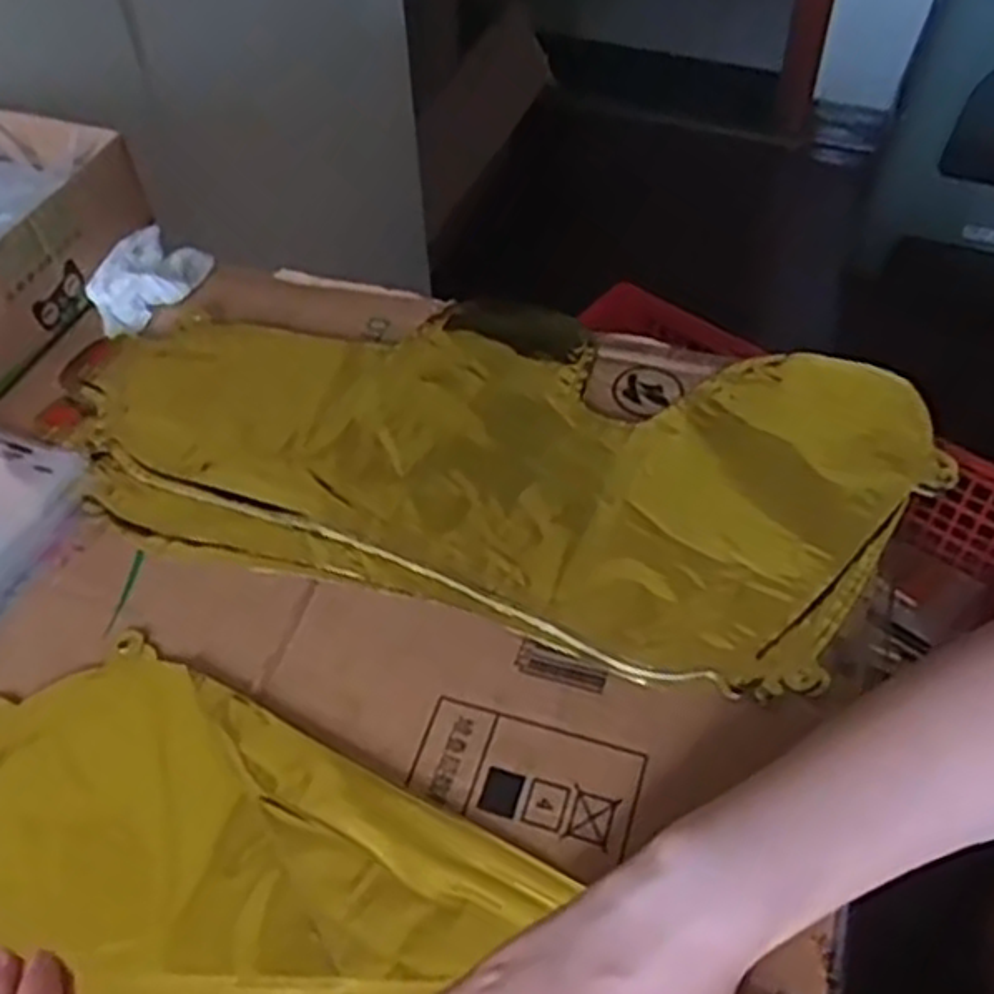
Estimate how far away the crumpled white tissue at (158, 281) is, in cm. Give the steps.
Opposite edges: (104, 333), (210, 255)
Actual span: about 7.7 cm
Span in pixels = sqrt((210 - 104)^2 + (333 - 255)^2) = 132 px
Focal length: about 1050 px
Distance from the camera = focal length * actual span / span in pixels = 1050 * 7.7 / 132 = 61.2 cm
